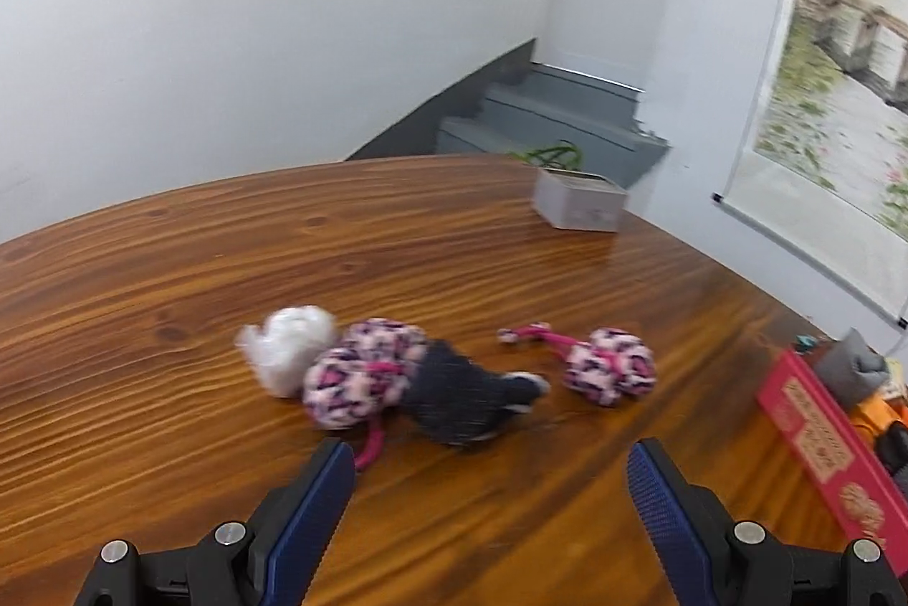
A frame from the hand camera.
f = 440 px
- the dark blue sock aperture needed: 5 centimeters
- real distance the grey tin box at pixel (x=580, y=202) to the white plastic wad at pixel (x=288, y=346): 42 centimeters
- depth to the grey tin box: 54 centimeters
